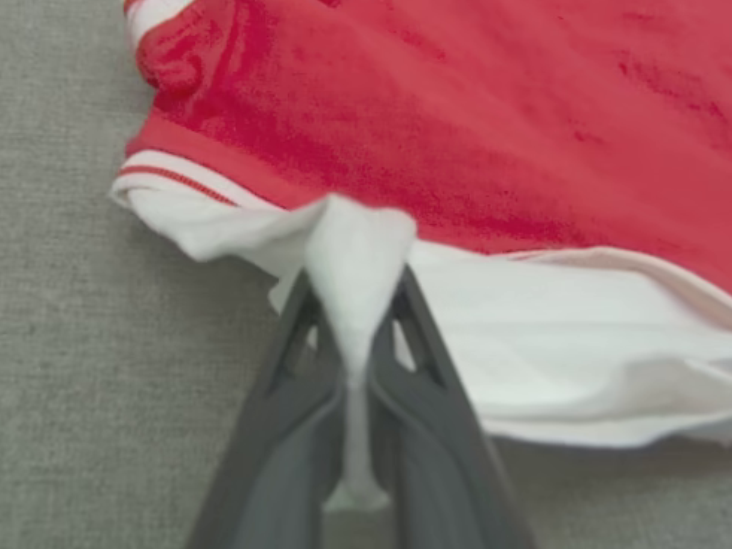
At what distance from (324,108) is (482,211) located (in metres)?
0.052

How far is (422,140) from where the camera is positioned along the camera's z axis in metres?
0.204

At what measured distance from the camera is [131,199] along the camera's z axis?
0.548ft

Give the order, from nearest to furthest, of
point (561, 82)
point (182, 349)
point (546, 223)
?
point (182, 349)
point (546, 223)
point (561, 82)

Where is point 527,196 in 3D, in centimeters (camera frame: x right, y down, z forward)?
(4.4, -2.1, 20.0)

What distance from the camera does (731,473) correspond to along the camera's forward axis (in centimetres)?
17.6

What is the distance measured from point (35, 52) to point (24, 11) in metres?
0.027

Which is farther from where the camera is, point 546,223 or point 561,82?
point 561,82

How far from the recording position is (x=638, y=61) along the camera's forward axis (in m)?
0.292

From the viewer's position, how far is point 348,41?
0.211m

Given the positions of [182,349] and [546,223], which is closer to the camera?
[182,349]

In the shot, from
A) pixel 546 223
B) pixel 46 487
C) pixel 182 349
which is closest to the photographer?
pixel 46 487

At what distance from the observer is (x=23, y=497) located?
141 mm

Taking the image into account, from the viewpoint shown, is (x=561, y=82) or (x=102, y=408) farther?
(x=561, y=82)

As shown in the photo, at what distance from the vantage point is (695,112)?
0.278m

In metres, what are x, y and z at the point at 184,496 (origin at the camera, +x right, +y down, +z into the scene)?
(-0.036, 0.045, 0.147)

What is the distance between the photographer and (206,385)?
0.163 meters

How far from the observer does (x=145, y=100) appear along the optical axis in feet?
0.732

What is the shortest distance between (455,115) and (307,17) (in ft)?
0.168

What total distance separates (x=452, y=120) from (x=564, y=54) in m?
0.091

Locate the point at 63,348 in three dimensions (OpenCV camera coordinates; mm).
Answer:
(-67, 16, 162)

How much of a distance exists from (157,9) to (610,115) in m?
0.152

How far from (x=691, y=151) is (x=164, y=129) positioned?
175 millimetres
